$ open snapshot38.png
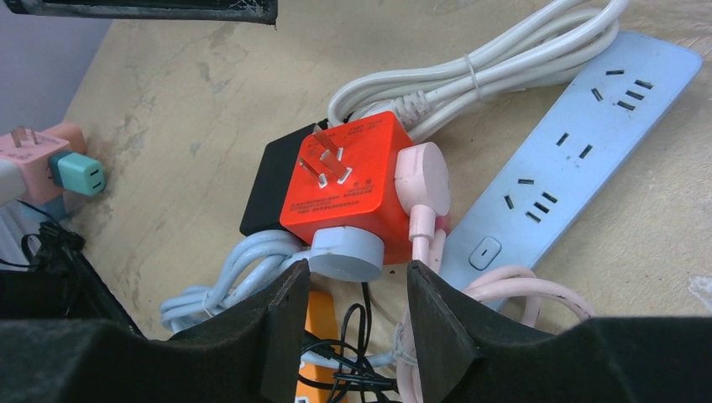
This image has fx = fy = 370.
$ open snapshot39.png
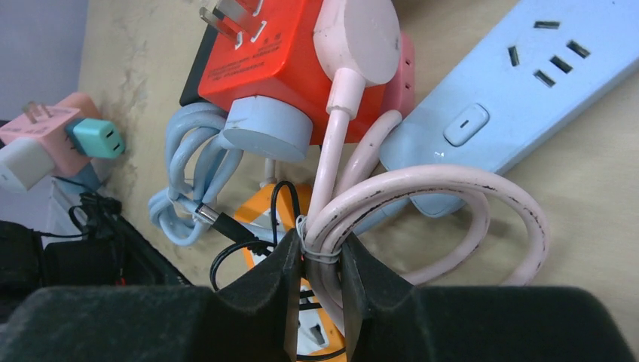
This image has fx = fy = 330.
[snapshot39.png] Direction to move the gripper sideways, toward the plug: left.
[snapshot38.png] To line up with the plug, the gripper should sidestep left.
